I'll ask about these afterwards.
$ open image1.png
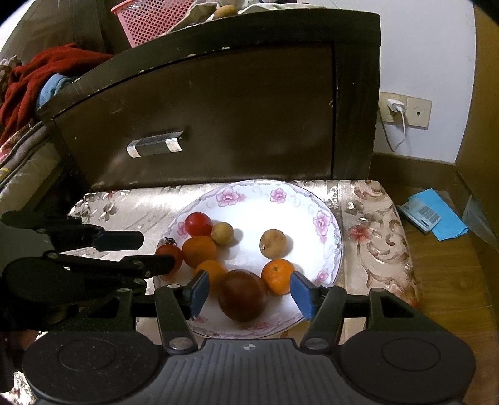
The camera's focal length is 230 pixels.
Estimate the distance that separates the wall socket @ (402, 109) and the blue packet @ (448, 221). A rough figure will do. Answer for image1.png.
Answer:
37 centimetres
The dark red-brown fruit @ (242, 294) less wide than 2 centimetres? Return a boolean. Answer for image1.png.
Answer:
false
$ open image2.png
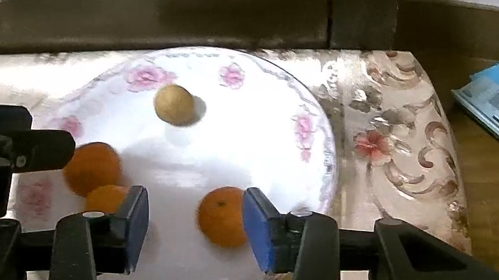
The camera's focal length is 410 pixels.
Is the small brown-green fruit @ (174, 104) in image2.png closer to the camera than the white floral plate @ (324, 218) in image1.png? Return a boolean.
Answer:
false
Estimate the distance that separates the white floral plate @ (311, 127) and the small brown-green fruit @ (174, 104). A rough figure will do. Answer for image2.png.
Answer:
9 centimetres
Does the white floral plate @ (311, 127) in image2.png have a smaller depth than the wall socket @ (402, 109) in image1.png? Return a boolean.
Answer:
true
